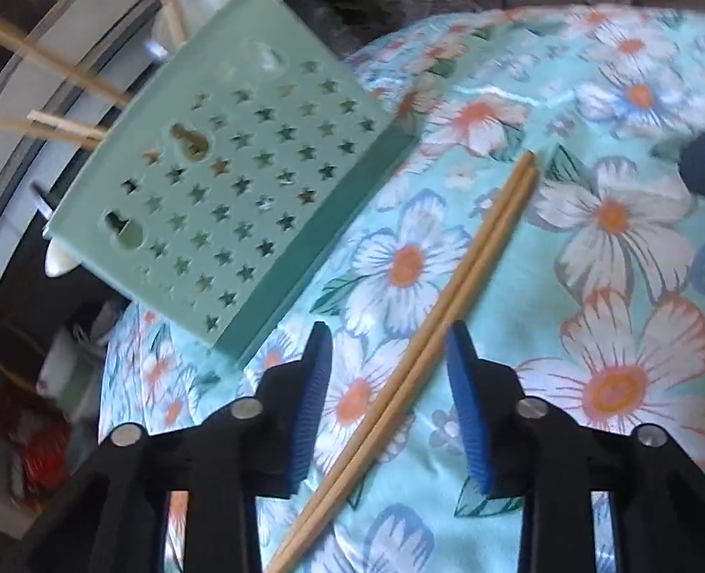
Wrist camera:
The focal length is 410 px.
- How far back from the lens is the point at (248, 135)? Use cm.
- It's 20 centimetres away.
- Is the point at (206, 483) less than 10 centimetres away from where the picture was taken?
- yes
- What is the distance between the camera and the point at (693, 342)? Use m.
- The camera is 0.09 metres from the point at (693, 342).
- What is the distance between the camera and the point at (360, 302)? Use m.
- It's about 0.19 metres away.
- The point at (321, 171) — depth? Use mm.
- 226 millimetres.
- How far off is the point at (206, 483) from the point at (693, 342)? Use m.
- Around 0.13 metres, point to point.
